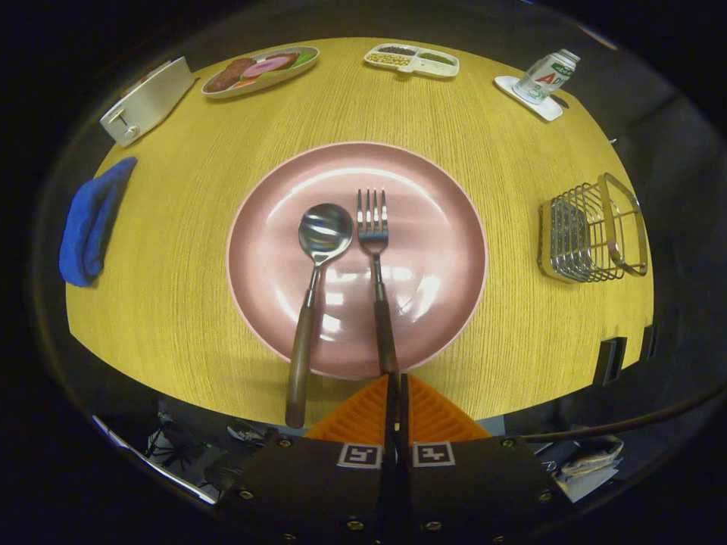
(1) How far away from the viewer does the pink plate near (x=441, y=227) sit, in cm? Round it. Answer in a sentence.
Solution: Its depth is about 20 cm.
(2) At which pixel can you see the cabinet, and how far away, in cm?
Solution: I don't see a cabinet.
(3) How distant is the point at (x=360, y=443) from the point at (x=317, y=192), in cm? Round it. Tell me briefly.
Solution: Looks like 20 cm.
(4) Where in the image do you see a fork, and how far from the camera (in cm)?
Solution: (x=374, y=250), 20 cm
